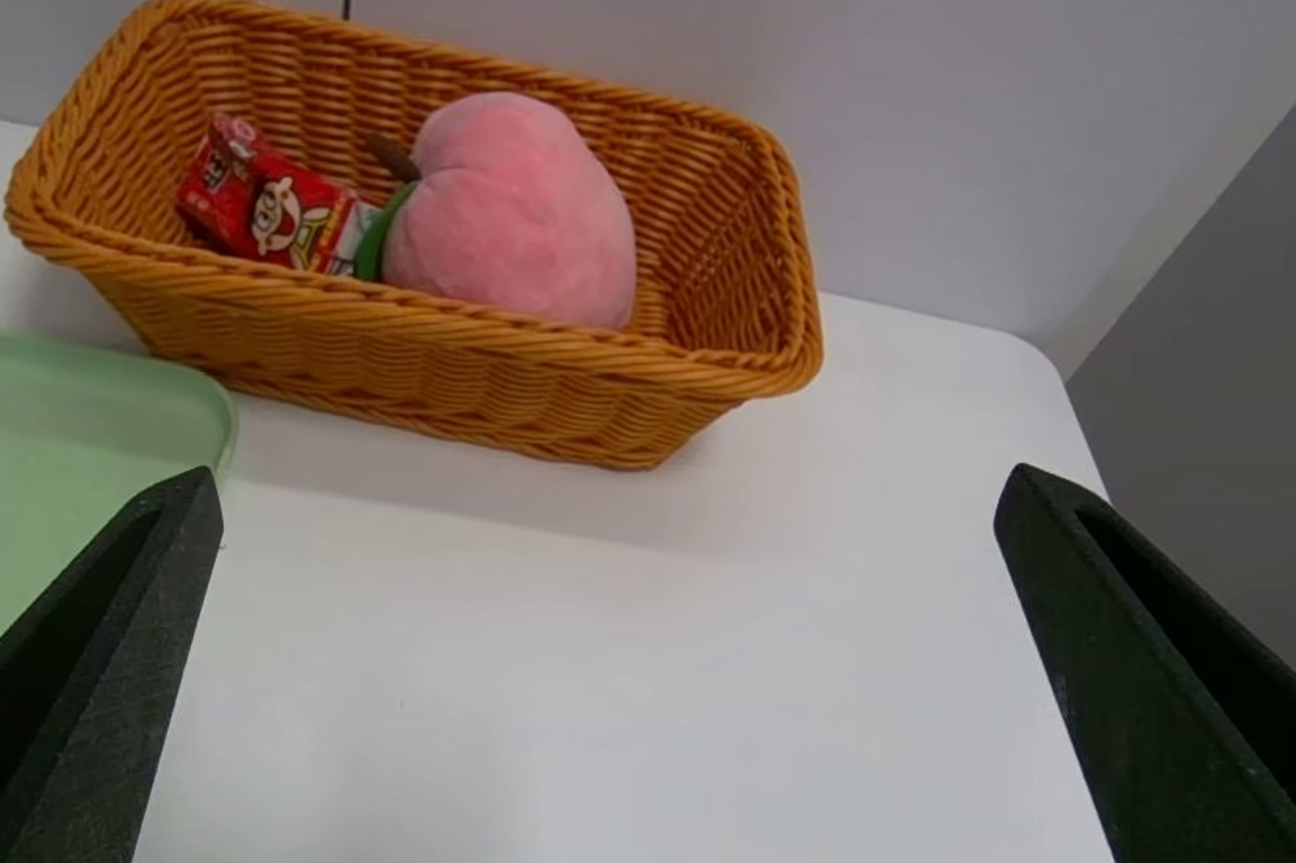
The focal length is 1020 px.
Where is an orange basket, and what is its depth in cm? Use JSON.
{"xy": [366, 350], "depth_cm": 37.0}
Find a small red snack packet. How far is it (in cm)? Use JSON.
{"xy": [283, 218], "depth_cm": 41.2}
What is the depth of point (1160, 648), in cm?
8.5
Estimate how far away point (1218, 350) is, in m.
0.591
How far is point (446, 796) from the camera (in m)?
0.326
